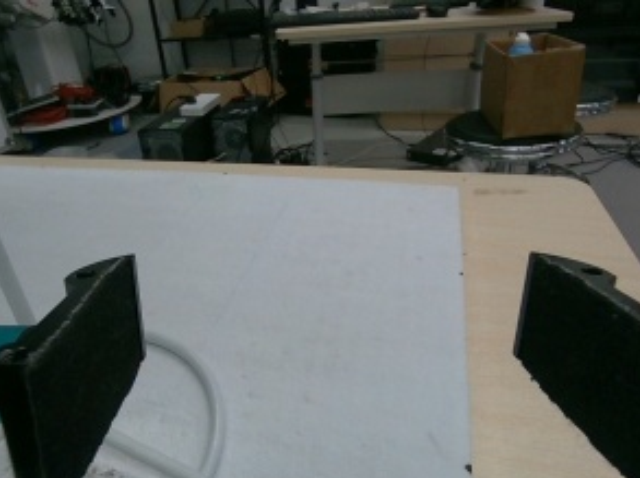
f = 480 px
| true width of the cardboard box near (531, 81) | 0.230 m |
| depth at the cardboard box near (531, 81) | 1.003 m |
